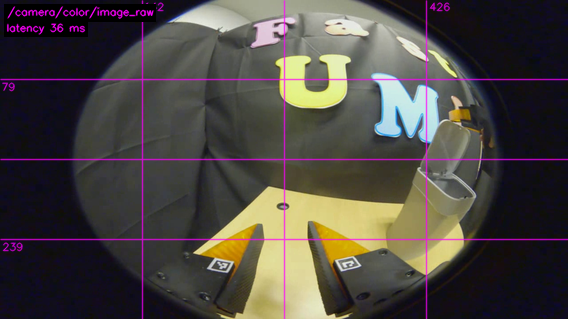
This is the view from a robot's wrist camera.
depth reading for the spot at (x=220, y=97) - 0.736 metres
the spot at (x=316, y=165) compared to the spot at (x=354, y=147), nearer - the spot at (x=354, y=147)
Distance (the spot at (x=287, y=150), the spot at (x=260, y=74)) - 0.500 metres
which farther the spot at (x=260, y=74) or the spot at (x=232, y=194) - the spot at (x=232, y=194)
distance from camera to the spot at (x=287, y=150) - 0.685 metres
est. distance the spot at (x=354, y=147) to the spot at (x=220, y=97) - 0.832 metres
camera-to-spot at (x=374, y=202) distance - 0.650 metres
